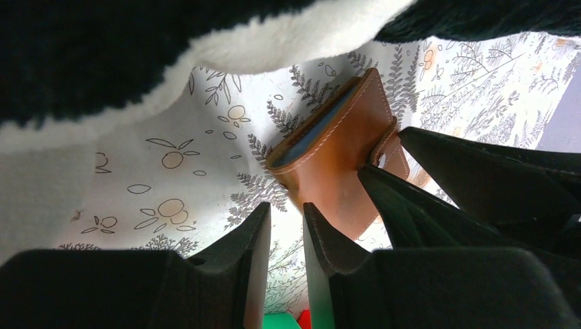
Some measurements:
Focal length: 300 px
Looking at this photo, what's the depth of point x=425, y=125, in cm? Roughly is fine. 23 cm.
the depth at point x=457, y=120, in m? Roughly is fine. 0.26 m.
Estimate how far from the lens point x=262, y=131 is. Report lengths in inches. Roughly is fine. 6 in.
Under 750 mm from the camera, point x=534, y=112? Yep.
